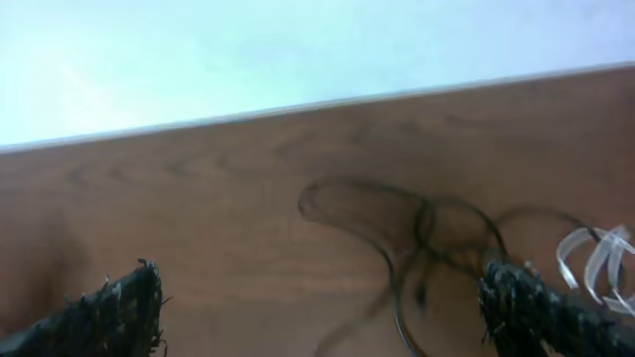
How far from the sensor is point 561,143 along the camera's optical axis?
498 millimetres

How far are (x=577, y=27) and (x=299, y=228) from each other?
530mm

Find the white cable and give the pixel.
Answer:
(594, 260)

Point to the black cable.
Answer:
(427, 220)

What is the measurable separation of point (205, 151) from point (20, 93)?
12.93 inches

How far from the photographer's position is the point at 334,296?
0.414 m

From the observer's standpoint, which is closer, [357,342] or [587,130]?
[357,342]

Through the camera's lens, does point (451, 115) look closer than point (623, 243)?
No

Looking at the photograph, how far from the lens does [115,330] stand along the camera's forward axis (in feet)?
0.259

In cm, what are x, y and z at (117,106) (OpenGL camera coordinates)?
(-36.1, 12.9, -58.5)

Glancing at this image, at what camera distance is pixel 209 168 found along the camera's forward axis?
569 mm

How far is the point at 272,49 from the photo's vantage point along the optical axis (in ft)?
1.655

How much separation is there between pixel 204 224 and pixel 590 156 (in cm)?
59.6

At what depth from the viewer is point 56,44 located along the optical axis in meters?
0.487

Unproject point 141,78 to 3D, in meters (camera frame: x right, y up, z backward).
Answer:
(-0.293, 0.166, -0.540)

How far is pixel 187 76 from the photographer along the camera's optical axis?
539 millimetres

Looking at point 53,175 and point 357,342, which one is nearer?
point 357,342

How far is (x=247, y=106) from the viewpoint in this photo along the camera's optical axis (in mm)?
594
